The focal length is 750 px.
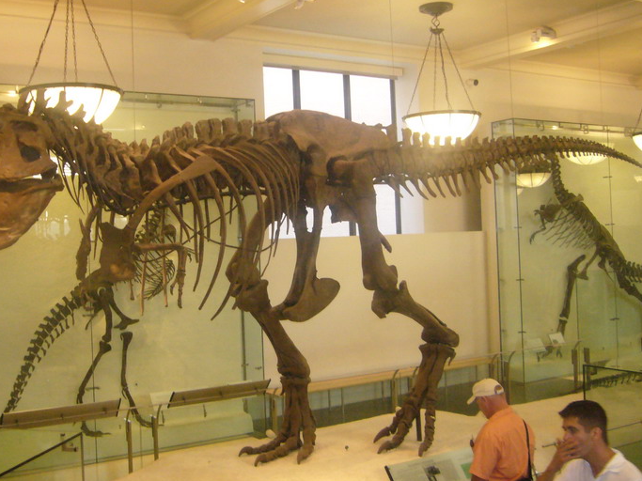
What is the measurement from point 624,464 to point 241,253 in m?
2.36

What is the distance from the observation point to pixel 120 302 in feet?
19.4

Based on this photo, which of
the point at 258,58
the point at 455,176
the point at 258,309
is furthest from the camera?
the point at 258,58

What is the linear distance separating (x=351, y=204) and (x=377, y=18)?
3165 mm

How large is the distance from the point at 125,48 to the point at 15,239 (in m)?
3.63

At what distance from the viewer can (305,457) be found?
15.2 ft

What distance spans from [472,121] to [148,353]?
353cm

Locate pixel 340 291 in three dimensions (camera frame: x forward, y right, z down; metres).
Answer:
(7.71, 0.20, 0.52)

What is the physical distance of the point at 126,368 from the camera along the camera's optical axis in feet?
19.2

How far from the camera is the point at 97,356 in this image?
5646 mm

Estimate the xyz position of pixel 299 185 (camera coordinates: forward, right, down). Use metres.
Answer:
(4.64, -0.14, -0.34)

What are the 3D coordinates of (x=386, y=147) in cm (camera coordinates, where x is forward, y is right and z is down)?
(503, 43, -62)

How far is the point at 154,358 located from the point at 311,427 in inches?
73.9

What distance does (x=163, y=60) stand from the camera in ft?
22.0

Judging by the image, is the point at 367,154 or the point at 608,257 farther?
the point at 608,257

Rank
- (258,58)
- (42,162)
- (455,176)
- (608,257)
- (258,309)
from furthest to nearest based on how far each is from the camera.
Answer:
(608,257)
(258,58)
(455,176)
(258,309)
(42,162)

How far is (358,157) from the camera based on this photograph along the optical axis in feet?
15.9

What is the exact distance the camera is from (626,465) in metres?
2.61

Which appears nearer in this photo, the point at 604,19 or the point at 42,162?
the point at 42,162

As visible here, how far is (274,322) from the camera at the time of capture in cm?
457

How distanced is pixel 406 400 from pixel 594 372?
1.18 metres

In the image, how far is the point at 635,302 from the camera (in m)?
8.92

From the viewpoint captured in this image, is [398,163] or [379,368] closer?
[398,163]
